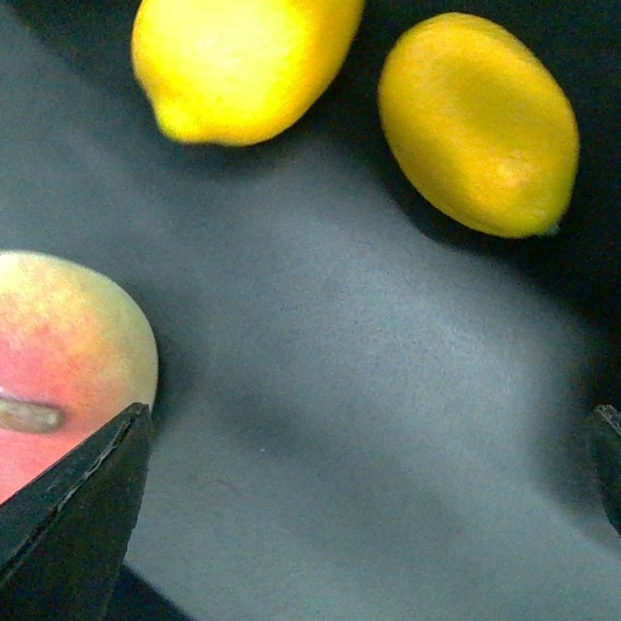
When shrinking the frame from the right edge only, which survives the crop longest, the lemon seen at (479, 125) or the peach? The peach
If a hand at the photo's centre retreats from the lemon, does it go right or left? Left
If the picture were flipped upside down, would the peach be below the lemon? No
If only the left half of the picture were blacked out, would the peach be mostly blacked out too? Yes
